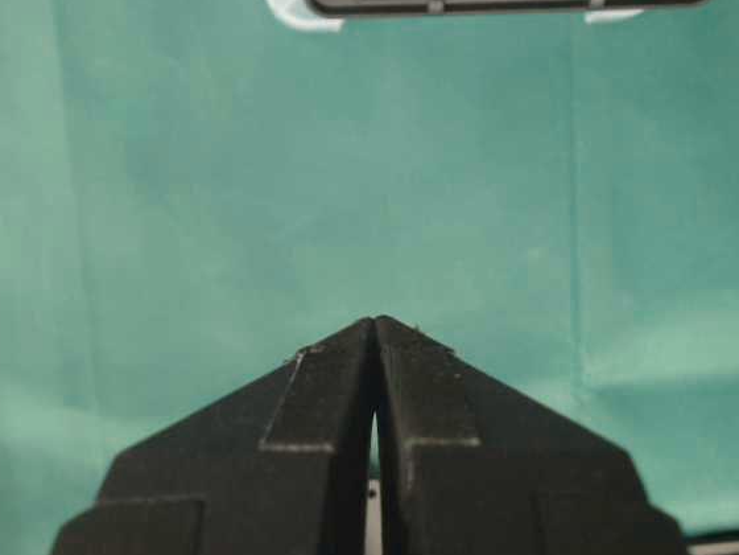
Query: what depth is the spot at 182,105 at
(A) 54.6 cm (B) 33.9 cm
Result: B
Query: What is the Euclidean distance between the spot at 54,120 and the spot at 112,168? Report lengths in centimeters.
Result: 2.9 cm.
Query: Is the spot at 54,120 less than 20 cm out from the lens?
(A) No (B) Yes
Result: A
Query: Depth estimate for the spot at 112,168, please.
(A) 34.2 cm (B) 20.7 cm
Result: A
